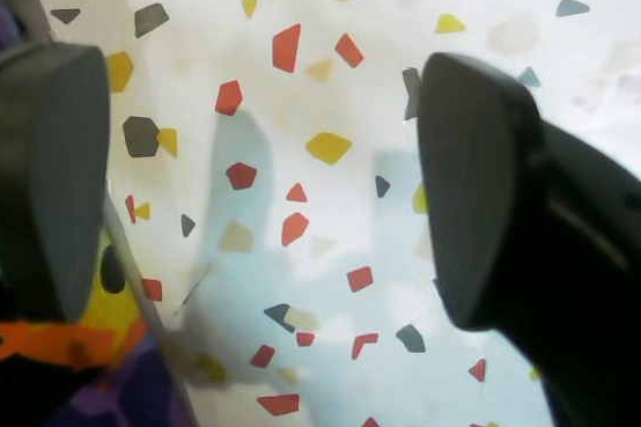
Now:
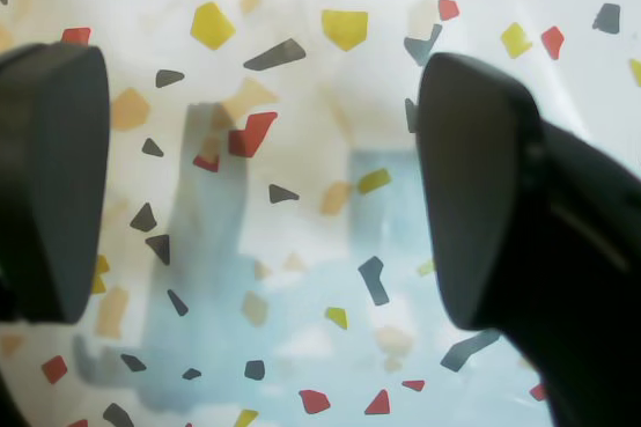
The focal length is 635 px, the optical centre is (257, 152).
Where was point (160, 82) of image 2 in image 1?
[561, 11]
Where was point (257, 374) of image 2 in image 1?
hidden
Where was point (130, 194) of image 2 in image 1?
hidden
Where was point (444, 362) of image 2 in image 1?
out of view
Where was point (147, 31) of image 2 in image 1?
out of view
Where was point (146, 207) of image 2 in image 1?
hidden
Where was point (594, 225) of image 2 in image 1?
on the gripper
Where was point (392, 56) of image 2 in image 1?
out of view
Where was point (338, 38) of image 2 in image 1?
out of view
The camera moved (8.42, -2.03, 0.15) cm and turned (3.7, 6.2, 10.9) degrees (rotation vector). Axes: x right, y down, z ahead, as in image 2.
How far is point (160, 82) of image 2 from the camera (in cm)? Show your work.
In image 1: (561, 11)
Lens distortion: small
Without the rotation = (561, 11) rotated by (-3.7, -6.2, -10.9) degrees = (451, 13)
Disparity in x = 451 - 160 = 291 px
Pixels from centre = 451 - 257 = 194 px
Depth = (focal length * move right - pixels from centre * move ahead) / disparity = (635 * 8.42 - 194 * 0.15) / 291 = (5346.7 - 29.1) / 291 = 5317.6 / 291 = 18.3 cm
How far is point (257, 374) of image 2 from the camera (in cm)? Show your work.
In image 1: hidden, so can't triangulate
Depth by eye: about 19.6 cm
